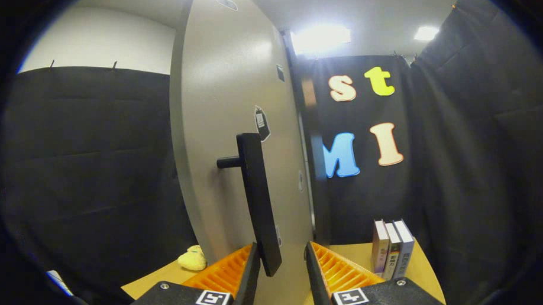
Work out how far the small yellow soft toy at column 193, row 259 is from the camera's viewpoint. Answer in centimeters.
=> around 66.4 centimeters
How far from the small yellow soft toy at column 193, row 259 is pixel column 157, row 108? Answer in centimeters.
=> around 116.3 centimeters
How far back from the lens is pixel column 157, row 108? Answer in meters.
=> around 1.215 meters
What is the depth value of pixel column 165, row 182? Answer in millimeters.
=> around 1157 millimeters
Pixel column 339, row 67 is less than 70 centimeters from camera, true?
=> no
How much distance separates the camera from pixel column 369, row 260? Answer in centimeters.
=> around 58.0 centimeters
